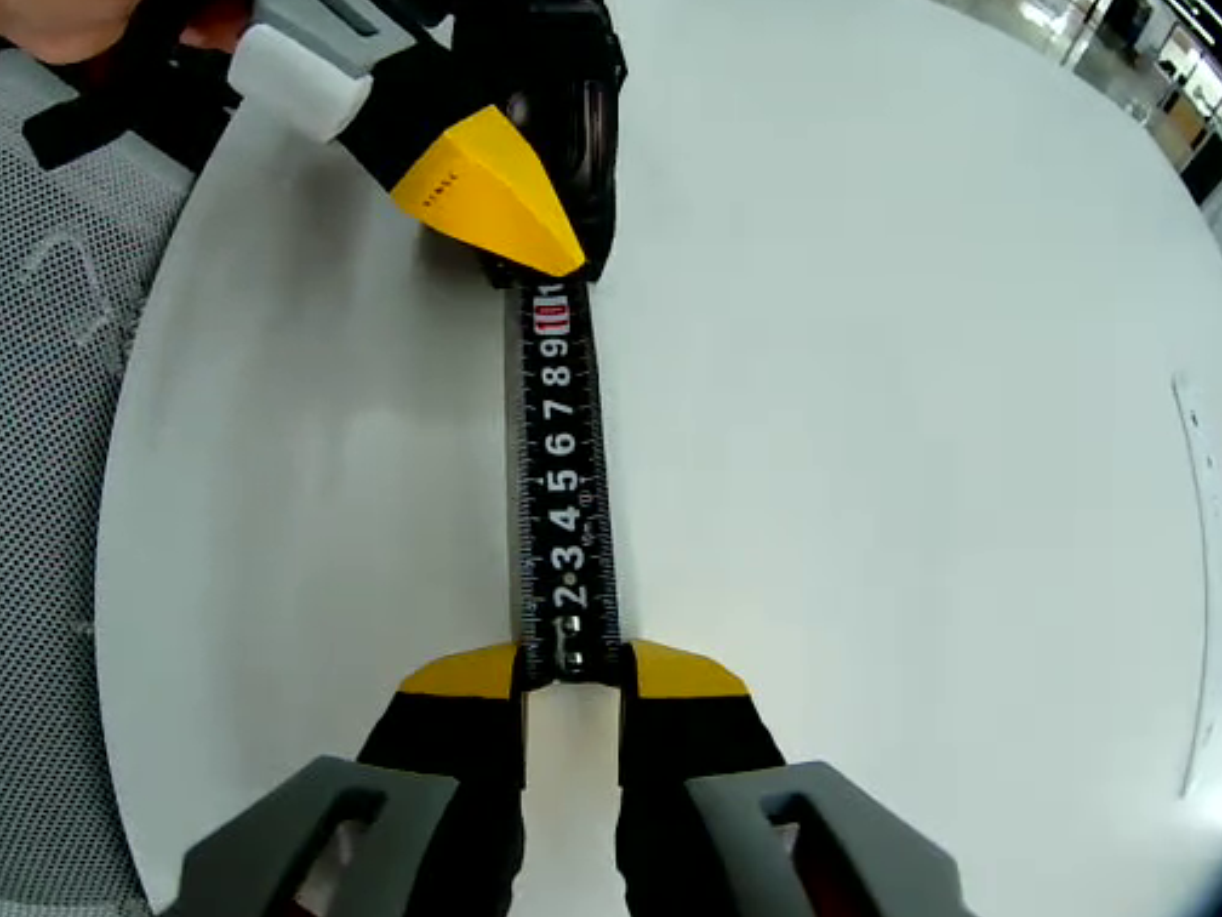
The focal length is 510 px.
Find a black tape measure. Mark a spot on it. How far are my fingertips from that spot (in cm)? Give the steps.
Where the fingertips would meet: at (593, 622), depth: about 12.5 cm
Black tape measure: at (566, 578), depth: about 11.3 cm
Forward = object depth - fingertip depth = 11.3 - 12.5 = -1.2 cm
Right of the fingertips: about -0.7 cm
Down from the fingertips: about -1.8 cm
Total distance = sqrt(forward^2 + right^2 + down^2) = sqrt((-1.2)^2 + (-0.7)^2 + (-1.8)^2) = 2.3 cm
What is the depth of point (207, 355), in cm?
16.0
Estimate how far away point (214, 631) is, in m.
0.123
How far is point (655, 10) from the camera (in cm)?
23.3
